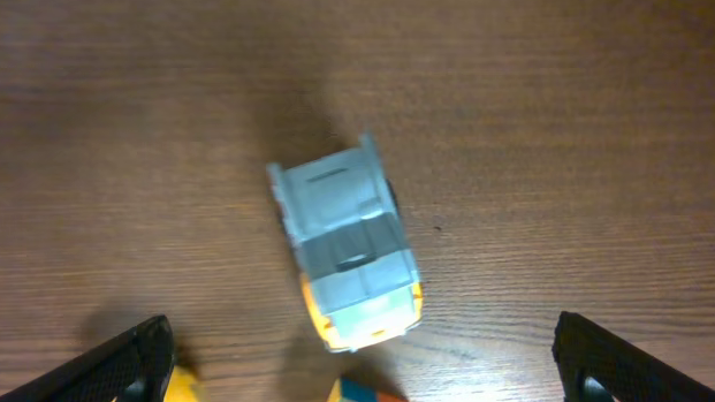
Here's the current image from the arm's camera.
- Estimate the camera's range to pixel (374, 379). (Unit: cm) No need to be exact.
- Roughly 23 cm.
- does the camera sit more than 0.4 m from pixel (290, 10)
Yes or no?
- No
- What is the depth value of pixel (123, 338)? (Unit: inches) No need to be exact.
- The camera is 3 in from pixel (123, 338).
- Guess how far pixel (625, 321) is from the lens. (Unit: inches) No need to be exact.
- It's 10 in away.
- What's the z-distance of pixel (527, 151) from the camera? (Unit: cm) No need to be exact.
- Estimated at 24 cm.
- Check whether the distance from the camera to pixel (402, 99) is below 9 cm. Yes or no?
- No
